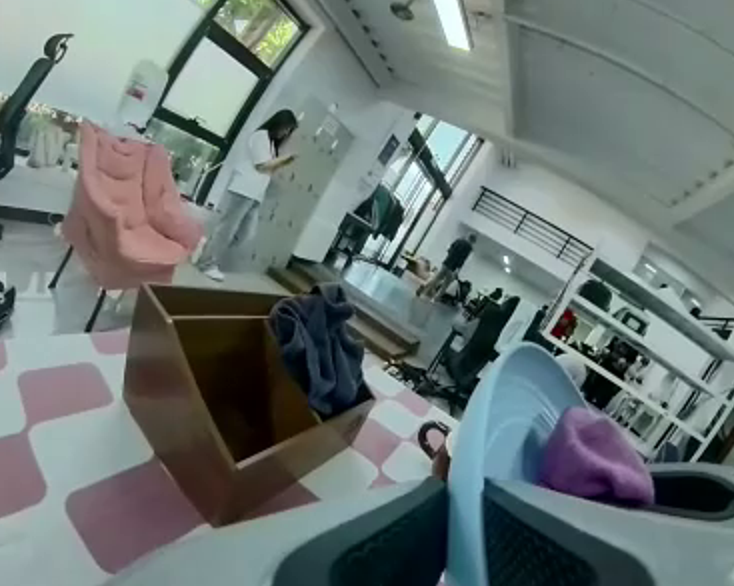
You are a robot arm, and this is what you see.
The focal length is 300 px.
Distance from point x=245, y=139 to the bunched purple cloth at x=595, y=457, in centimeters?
352.9 centimeters
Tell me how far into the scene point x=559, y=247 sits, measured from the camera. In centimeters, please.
380.5 centimeters
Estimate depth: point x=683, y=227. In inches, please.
77.8 inches
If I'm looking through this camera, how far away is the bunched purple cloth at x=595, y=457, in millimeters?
110 millimeters
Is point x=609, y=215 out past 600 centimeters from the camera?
No
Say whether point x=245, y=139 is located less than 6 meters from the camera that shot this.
Yes
